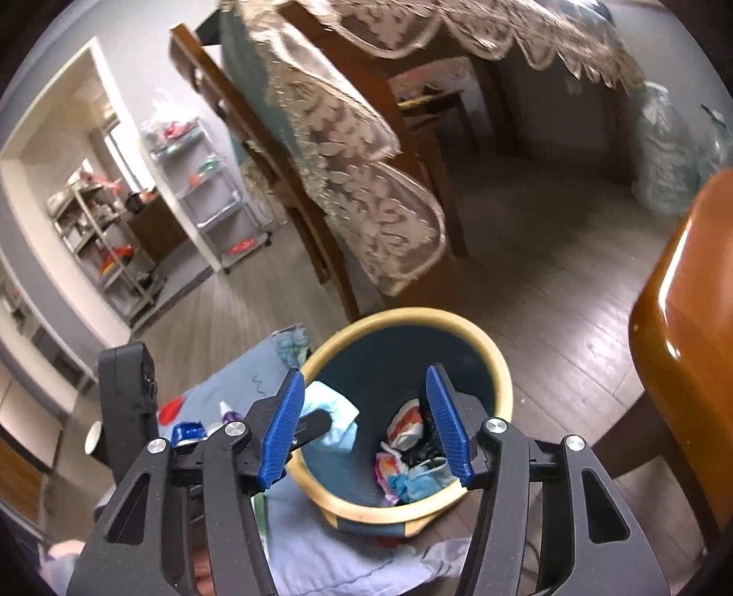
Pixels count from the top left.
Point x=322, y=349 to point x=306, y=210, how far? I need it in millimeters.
316
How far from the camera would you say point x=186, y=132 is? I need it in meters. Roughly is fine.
1.05
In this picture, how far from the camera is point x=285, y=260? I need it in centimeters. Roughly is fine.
130
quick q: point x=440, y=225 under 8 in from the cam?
no
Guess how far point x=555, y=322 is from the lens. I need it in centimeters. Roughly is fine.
54
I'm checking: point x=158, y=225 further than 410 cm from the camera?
no
